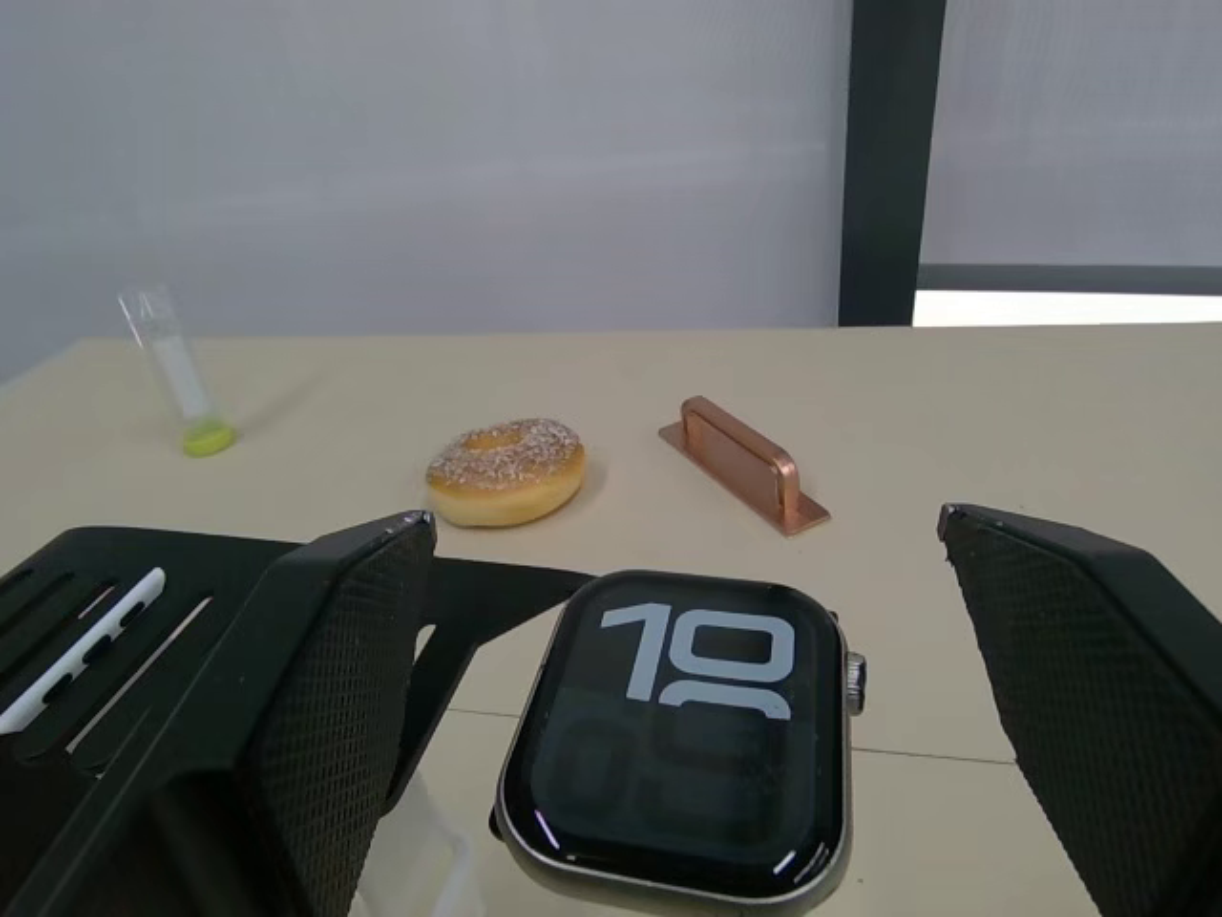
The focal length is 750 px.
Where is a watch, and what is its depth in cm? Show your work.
Pixel: (676, 772)
Edges: (518, 727), (848, 760)
Span in pixels = √((848 − 518)² + (760 − 727)²) = 332 px
Real span ≈ 3.6 cm
Distance = focal length × real span / span in pixels = 750 × 3.6 / 332 = 8.1 cm
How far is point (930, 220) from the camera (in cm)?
82.9
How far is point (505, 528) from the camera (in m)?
0.420
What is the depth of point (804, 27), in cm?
66.9
